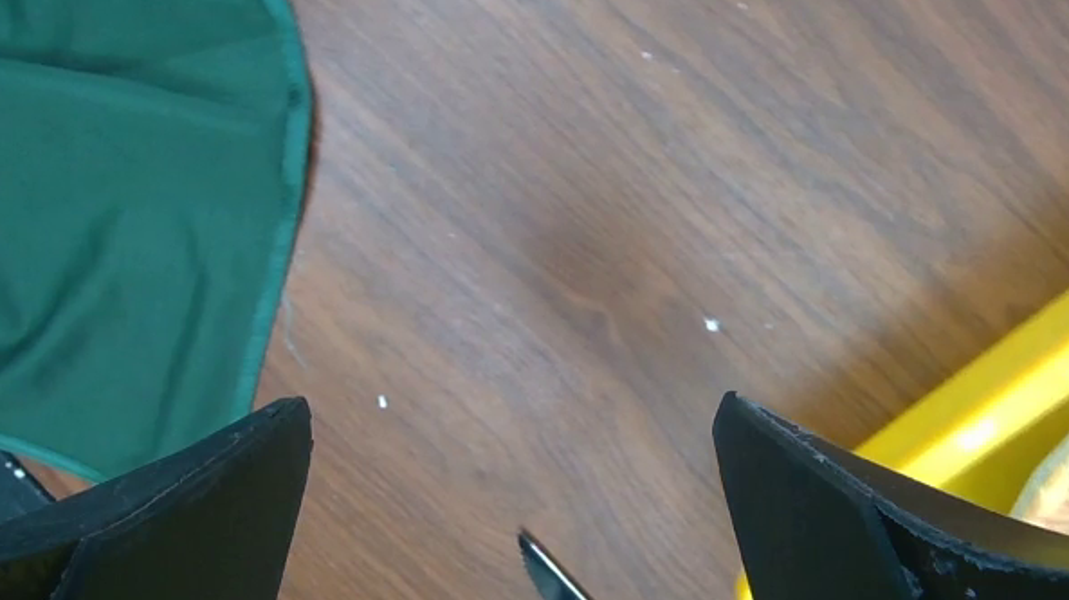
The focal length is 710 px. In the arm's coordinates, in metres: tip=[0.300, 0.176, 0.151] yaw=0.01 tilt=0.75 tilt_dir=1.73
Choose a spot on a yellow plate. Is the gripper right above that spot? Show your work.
Yellow plate: pixel (974, 440)
Where the gripper would land: (564, 324)
Offset right in the picture ~ 0.129 m
Offset up in the picture ~ -0.024 m
Picture right, in the arm's axes = (cos(yaw), sin(yaw)) = (cos(0.01), sin(0.01)) = (1.000, 0.010)
Picture up, in the arm's axes = (-sin(yaw), cos(yaw)) = (-0.010, 1.000)
Move = offset right * picture right + offset up * picture up = 0.129 * (1.000, 0.010) + (-0.024) * (-0.010, 1.000) = (0.129, -0.023) m
Target = tip + move = (0.300, 0.176) + (0.129, -0.023) = (0.429, 0.153) m
Length of the move = sqrt(0.129**2 + (-0.023)**2) = 0.131 m
Lined up (within 0.02 m)? 0.131 >= 0.02, so no
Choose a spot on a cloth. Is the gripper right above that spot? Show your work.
Cloth: pixel (119, 90)
Where the gripper would land: (564, 324)
Offset right in the picture ~ -0.187 m
Offset up in the picture ~ 0.097 m
Picture right, in the arm's axes = (cos(yaw), sin(yaw)) = (cos(0.01), sin(0.01)) = (1.000, 0.010)
Picture up, in the arm's axes = (-sin(yaw), cos(yaw)) = (-0.010, 1.000)
Move = offset right * picture right + offset up * picture up = -0.187 * (1.000, 0.010) + 0.097 * (-0.010, 1.000) = (-0.188, 0.095) m
Target = tip + move = (0.300, 0.176) + (-0.188, 0.095) = (0.112, 0.271) m
Length of the move = sqrt((-0.188)**2 + 0.095**2) = 0.211 m
Lined up (within 0.02 m)? 0.211 >= 0.02, so no
